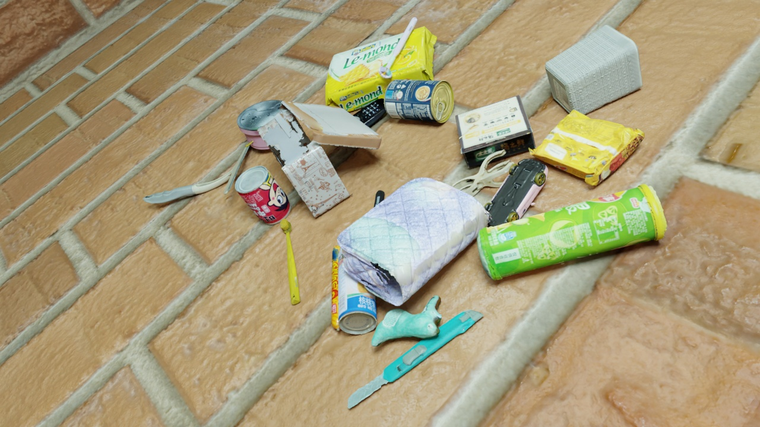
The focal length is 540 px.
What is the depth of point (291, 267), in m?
0.898
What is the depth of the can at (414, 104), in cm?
101.3
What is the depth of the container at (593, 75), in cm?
86.8
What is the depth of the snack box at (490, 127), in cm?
88.6
